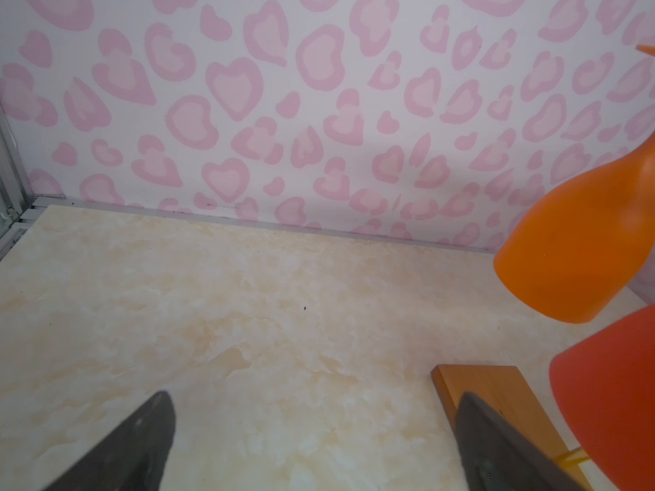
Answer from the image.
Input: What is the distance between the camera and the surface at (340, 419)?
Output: 12.2 in
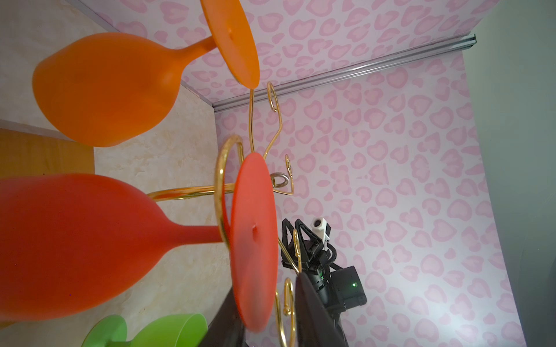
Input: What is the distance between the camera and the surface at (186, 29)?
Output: 18.7 in
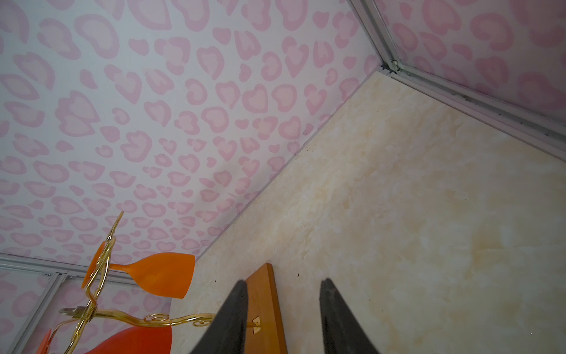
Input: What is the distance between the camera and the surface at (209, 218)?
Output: 29.8 in
